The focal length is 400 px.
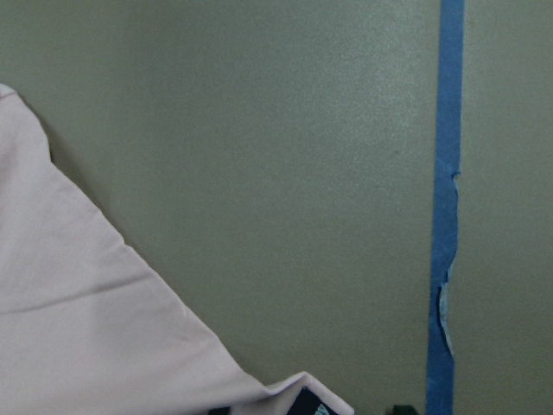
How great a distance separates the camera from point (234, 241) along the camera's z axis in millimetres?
164

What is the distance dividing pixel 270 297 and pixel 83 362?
0.08m

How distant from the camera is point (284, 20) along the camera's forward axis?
0.18 meters

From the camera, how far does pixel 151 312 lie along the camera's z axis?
160 millimetres

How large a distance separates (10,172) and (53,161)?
19 millimetres

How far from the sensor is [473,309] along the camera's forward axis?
0.15 m

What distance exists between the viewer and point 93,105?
17.8 centimetres

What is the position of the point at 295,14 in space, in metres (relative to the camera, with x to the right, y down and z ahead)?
(0.008, -0.086, 0.180)

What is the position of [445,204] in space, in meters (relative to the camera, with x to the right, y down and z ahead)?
(0.068, -0.001, 0.161)

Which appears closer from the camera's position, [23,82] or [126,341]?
[126,341]

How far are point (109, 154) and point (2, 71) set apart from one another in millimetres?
68

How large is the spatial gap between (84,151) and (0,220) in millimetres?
45

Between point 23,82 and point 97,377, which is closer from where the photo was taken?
point 97,377

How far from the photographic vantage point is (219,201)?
0.17 metres

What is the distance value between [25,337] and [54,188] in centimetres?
6.2

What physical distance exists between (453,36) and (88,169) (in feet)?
0.55

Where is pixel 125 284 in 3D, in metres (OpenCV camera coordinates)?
(-0.062, 0.032, 0.162)

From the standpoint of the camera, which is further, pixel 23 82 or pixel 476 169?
pixel 23 82

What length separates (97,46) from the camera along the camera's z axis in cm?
18.3

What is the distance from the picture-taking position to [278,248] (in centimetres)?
16.2

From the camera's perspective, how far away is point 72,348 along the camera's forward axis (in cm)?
16.0
